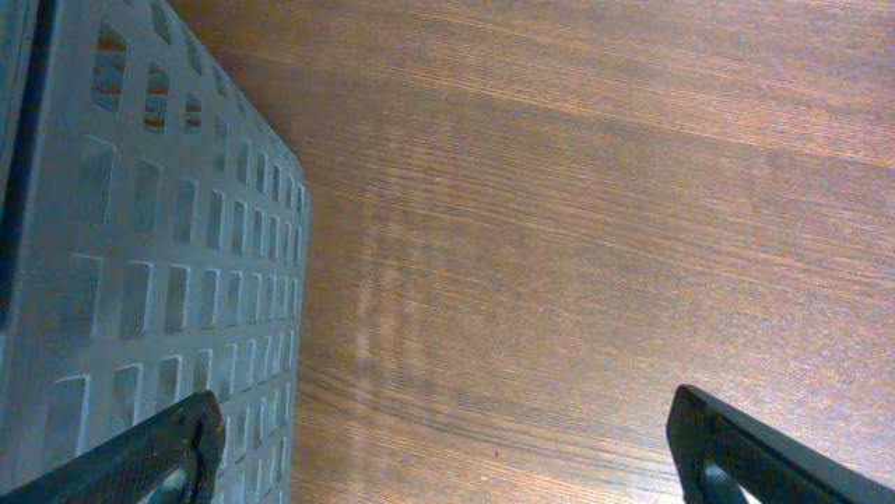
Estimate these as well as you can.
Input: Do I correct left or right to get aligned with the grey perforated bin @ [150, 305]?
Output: left
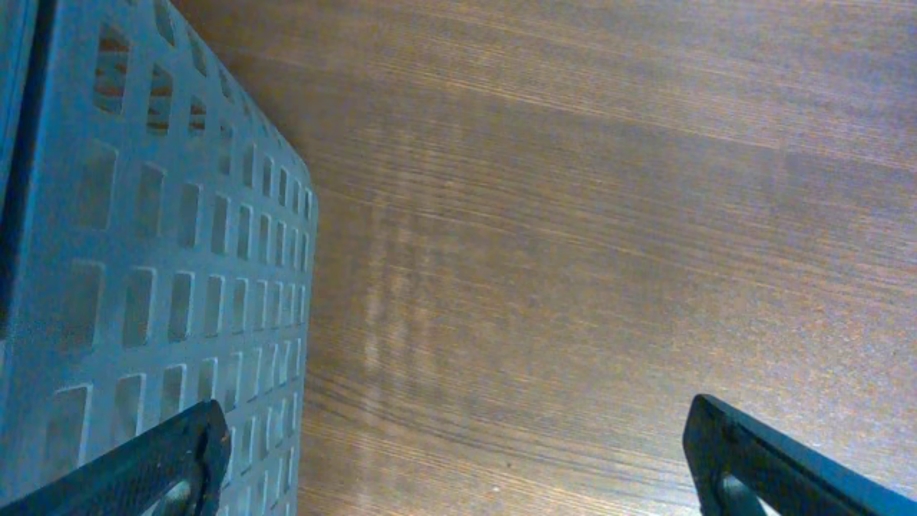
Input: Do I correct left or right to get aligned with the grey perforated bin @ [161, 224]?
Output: left
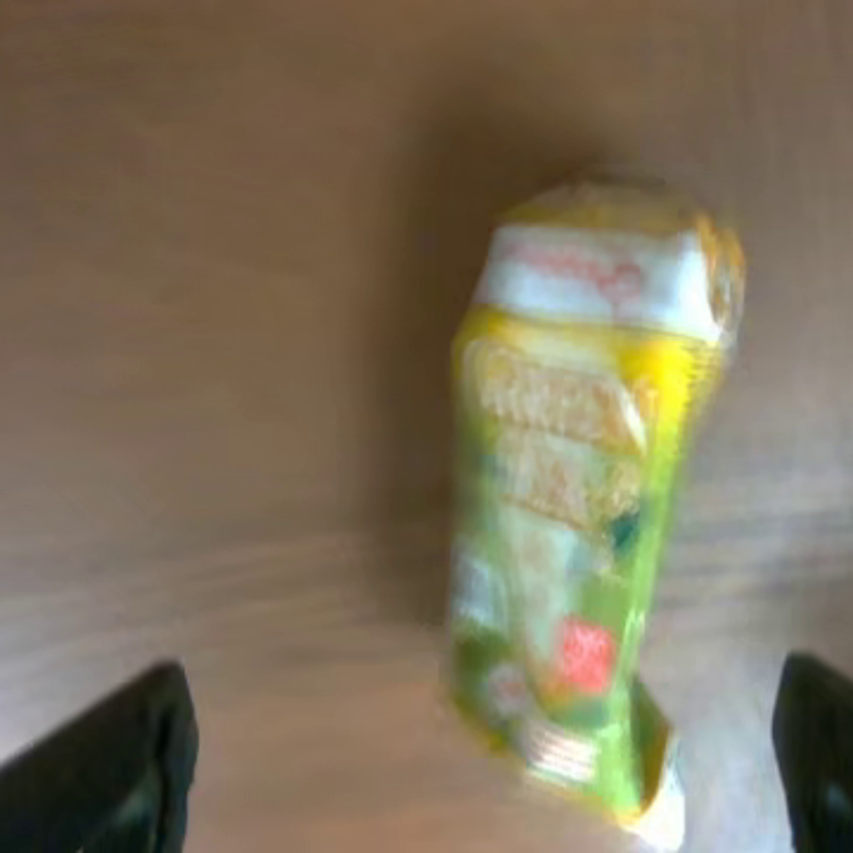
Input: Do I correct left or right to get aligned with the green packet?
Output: right
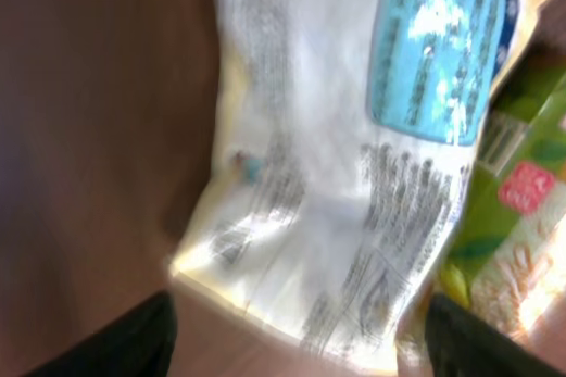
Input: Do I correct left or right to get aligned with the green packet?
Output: right
